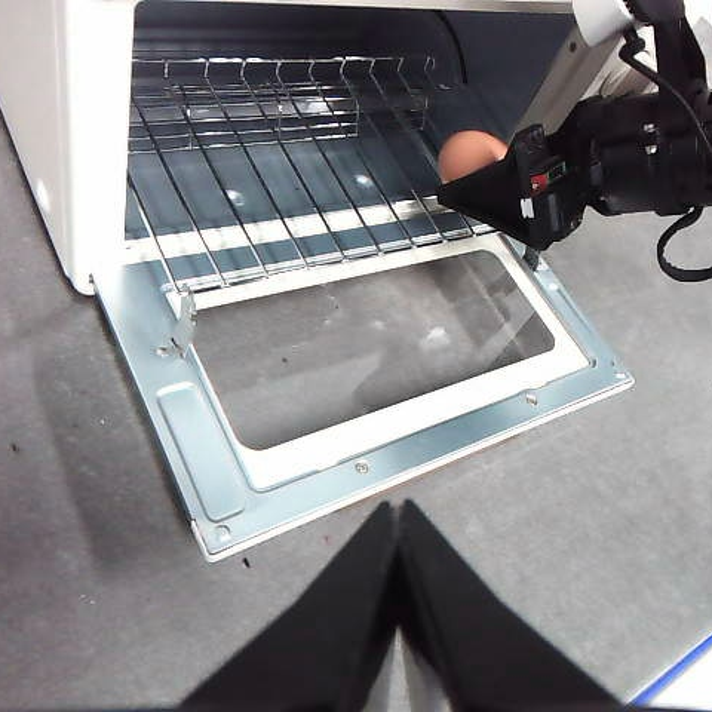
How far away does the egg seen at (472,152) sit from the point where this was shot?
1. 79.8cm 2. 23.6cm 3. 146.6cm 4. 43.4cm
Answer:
4
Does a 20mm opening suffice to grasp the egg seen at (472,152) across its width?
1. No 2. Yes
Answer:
1
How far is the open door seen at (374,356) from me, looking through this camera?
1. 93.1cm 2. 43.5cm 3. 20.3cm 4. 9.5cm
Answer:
2
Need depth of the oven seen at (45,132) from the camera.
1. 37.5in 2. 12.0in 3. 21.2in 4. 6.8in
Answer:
2
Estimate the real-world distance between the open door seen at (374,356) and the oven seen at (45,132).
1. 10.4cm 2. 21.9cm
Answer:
2
